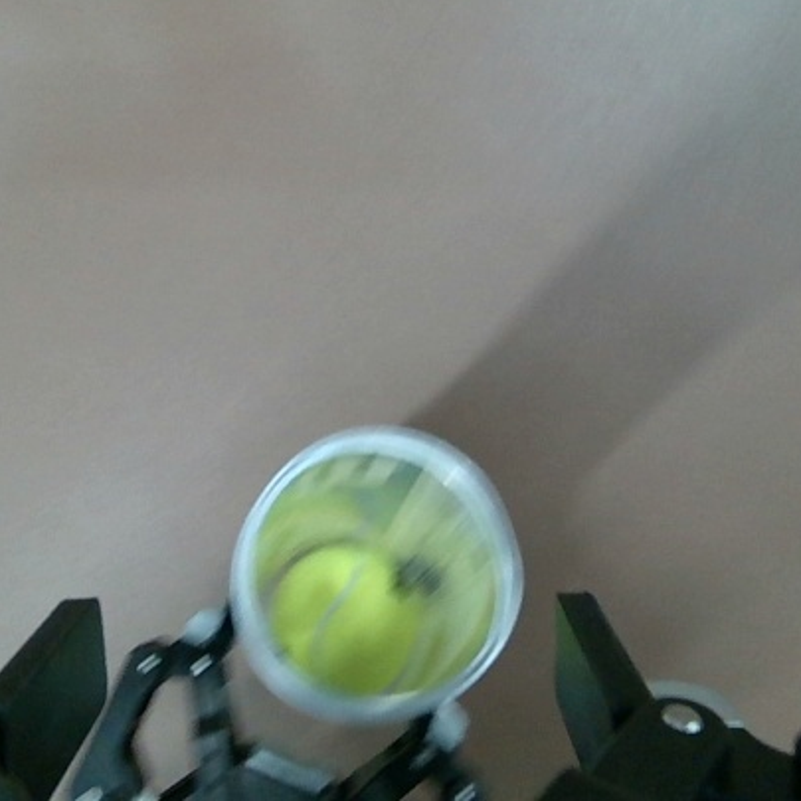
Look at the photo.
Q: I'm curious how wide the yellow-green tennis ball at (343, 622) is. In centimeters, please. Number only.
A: 4.2
